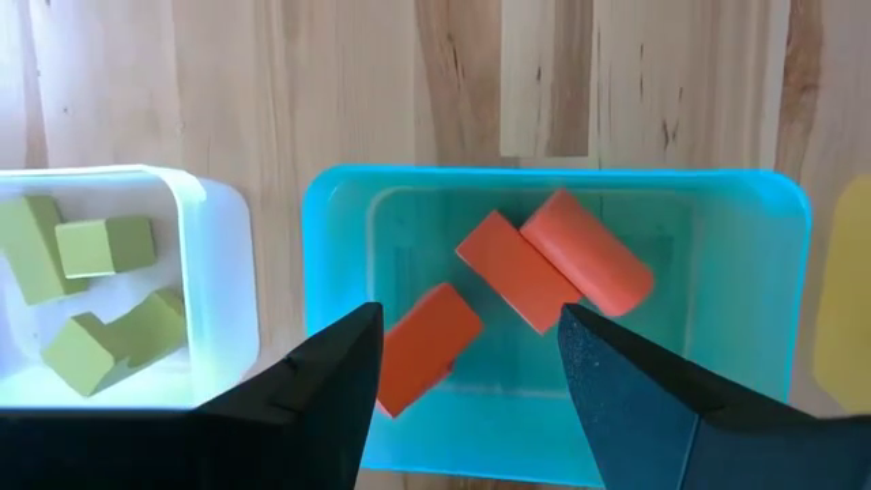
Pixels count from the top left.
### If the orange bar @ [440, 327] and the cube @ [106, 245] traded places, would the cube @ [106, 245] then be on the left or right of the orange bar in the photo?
right

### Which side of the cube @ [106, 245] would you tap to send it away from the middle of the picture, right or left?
right

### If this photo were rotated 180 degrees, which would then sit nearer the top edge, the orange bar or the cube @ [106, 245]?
the orange bar

